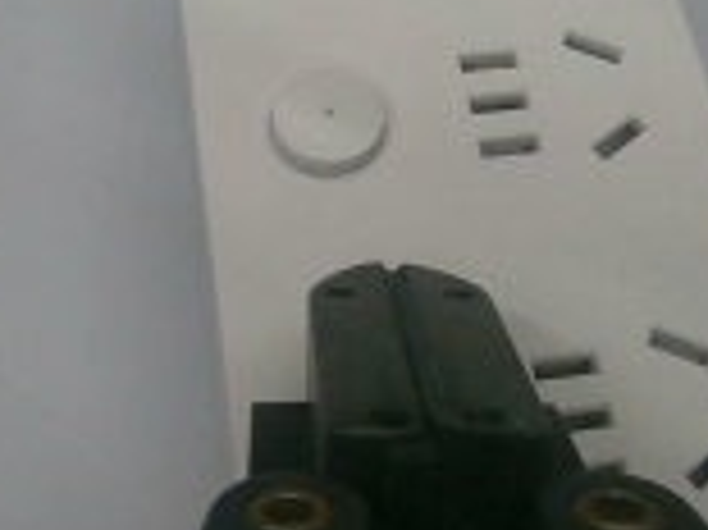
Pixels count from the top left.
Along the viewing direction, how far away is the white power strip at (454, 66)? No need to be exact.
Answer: 5 inches
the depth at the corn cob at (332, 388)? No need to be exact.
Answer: not in this picture
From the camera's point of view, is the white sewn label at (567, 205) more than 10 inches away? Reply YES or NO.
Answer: white sewn label not visible
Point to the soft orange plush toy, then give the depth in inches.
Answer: no soft orange plush toy in view
